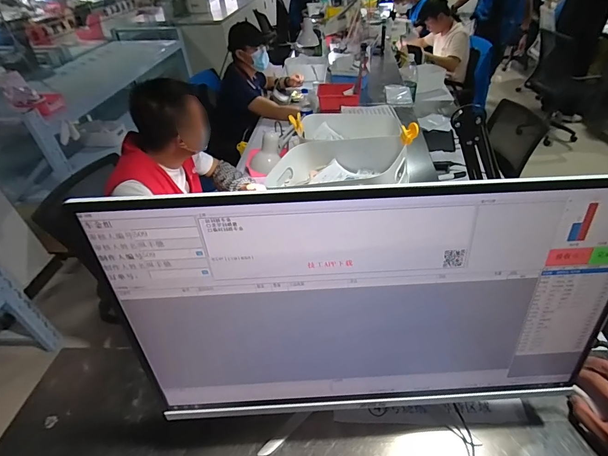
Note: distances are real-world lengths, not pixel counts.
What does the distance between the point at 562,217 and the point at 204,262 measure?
0.348 m

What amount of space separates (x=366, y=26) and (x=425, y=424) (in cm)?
226.1

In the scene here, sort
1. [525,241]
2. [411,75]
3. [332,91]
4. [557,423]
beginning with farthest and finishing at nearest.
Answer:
[411,75], [332,91], [557,423], [525,241]

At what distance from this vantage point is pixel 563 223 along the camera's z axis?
323 millimetres

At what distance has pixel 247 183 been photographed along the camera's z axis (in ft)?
4.486

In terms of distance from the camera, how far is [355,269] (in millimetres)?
358

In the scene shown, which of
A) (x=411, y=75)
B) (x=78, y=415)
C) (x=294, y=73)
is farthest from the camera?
(x=294, y=73)

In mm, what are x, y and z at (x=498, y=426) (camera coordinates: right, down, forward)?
(288, 293, 498)

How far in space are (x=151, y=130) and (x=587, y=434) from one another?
48.89 inches

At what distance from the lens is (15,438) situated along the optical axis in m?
0.570

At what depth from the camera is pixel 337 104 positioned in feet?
4.722

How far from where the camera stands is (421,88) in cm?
224.2

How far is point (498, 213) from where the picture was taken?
32.0 cm

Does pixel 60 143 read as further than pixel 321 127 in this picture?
Yes

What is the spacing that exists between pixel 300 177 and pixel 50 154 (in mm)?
1598

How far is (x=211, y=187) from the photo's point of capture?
1460mm

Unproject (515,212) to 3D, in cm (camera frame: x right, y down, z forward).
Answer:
(20.2, -1.5, 31.9)

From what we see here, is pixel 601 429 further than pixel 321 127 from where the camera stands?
No

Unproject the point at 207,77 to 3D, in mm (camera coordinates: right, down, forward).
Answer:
(-590, -933, 2296)

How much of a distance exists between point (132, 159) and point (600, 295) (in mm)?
1248

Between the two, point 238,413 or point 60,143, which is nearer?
point 238,413

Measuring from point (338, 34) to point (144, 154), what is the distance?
148.1 cm

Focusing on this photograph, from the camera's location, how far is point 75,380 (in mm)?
638
